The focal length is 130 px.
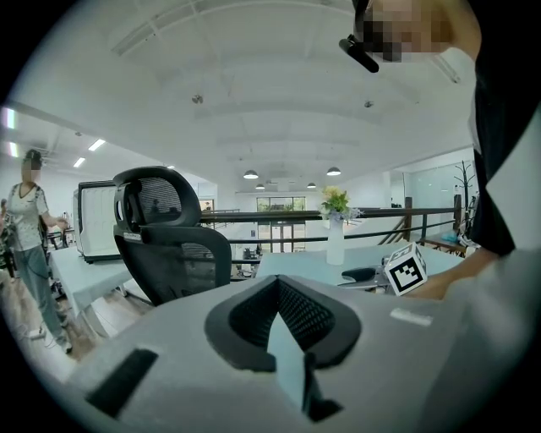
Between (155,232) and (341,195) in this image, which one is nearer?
(155,232)

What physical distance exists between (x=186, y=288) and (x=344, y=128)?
4764 mm

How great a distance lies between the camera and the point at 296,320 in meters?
0.081

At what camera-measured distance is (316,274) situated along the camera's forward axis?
1.762 ft

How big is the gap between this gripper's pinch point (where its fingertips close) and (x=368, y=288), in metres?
0.239

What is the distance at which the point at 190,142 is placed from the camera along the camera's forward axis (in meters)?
2.802

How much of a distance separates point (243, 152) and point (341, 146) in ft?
12.529

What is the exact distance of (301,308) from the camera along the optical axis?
78mm

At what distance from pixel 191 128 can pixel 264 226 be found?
616.7 cm

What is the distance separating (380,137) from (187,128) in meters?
5.461

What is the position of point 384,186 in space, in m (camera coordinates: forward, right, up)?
(3.338, 3.577, 0.915)

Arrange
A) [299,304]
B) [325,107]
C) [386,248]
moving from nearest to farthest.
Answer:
[299,304], [386,248], [325,107]

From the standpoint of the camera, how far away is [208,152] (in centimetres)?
369.2

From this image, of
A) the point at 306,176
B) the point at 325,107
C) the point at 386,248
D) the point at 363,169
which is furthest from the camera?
the point at 306,176

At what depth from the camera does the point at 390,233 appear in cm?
106.5

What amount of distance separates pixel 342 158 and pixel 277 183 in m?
3.273

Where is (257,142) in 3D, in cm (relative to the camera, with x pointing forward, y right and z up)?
(417.3, -58.5, 257.0)

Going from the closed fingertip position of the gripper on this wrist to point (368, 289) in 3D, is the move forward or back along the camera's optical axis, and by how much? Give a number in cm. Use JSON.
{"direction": "forward", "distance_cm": 10.3}

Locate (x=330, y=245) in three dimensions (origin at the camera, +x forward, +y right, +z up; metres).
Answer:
(0.618, 0.290, -0.160)

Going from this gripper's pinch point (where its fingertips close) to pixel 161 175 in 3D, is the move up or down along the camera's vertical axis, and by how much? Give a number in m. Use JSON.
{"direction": "up", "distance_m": 0.150}

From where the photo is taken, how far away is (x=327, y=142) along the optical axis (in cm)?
403.4

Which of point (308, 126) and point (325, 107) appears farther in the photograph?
point (308, 126)

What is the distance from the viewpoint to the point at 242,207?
6865mm

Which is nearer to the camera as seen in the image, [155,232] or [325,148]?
[155,232]

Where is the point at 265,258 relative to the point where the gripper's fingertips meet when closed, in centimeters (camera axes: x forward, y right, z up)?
(63.1, -6.1, -20.9)

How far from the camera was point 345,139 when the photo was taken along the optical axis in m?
3.739

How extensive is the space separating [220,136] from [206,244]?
4.583 meters
